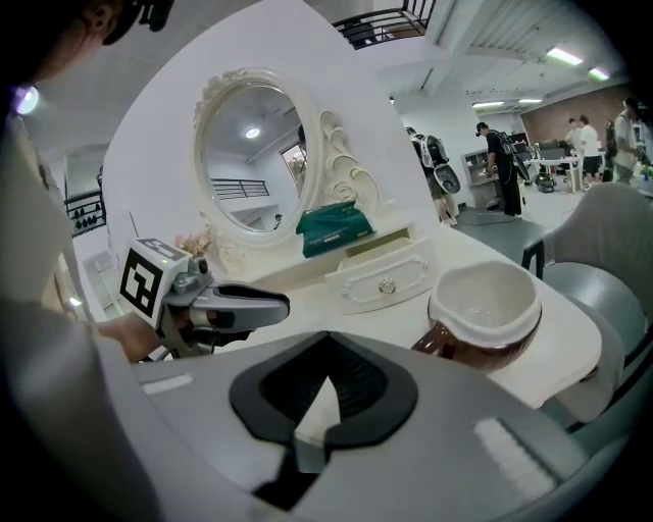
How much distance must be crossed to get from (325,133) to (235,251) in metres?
0.52

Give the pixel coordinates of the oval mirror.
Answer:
[255, 168]

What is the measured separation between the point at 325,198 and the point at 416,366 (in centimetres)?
41.7

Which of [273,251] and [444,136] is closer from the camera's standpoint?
[273,251]

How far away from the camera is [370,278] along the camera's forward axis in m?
0.21

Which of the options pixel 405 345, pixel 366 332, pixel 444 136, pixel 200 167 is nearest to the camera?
pixel 405 345

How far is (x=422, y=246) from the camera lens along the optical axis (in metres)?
0.20

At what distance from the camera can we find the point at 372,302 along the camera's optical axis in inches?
8.73

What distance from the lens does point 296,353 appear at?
0.07 m

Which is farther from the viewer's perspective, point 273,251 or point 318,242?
point 273,251

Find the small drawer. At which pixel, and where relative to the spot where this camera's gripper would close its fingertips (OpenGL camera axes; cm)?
(388, 281), offset (8.6, 2.2, -8.9)

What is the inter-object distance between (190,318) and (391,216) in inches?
17.32

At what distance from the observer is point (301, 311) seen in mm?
324

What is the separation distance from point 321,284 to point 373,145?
15.77 inches

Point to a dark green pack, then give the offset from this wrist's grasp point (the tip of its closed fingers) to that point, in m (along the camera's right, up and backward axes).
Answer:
(330, 229), offset (0.009, 0.108, -0.187)

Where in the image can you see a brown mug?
(484, 312)

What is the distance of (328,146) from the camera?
35.1cm

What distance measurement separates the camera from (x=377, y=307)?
0.22 m

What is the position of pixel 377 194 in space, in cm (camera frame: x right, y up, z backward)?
(12.4, 16.5, -37.0)

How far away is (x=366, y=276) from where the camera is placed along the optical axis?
21.6 centimetres

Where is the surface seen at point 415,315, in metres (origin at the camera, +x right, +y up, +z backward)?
(0.115, -0.076, -0.182)
